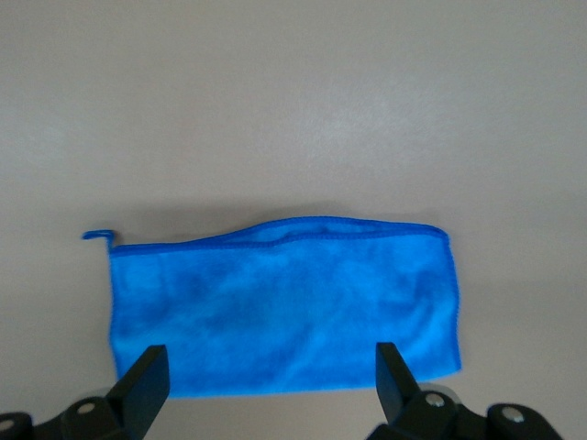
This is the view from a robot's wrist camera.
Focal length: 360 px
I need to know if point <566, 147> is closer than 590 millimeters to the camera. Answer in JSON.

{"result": true}

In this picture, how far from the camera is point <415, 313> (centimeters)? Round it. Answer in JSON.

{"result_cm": 30}

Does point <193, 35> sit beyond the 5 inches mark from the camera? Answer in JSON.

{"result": true}

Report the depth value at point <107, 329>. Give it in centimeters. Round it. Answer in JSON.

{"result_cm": 31}

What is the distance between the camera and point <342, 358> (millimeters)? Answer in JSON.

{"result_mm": 307}

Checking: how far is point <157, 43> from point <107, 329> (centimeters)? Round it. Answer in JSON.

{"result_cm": 25}

